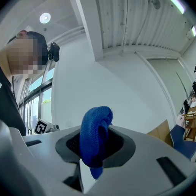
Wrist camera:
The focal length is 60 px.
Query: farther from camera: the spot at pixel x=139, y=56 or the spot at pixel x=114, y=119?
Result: the spot at pixel x=139, y=56
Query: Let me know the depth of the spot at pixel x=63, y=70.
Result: about 125.4 centimeters
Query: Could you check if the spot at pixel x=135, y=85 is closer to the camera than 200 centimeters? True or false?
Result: true
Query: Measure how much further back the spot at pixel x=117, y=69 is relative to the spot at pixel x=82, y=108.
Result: about 14.4 centimeters
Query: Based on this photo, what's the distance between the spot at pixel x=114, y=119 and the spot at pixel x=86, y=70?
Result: about 106.8 centimeters
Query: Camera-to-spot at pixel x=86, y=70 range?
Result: about 113.2 centimeters
